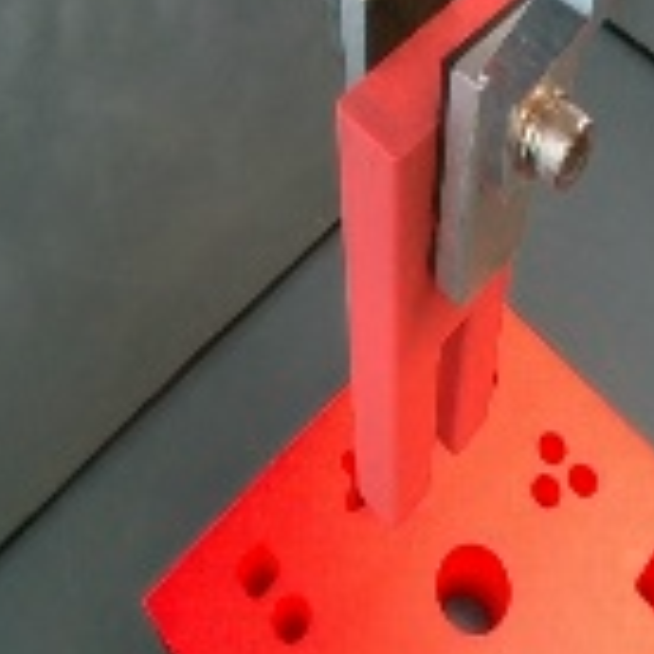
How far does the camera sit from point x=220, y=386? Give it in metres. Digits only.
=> 0.469
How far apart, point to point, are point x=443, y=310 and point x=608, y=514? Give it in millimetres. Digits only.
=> 246
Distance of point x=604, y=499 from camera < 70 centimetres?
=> Yes
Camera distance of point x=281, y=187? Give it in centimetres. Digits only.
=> 47.8
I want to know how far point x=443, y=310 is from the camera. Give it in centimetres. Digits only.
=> 15.9
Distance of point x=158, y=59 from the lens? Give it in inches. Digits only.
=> 15.2
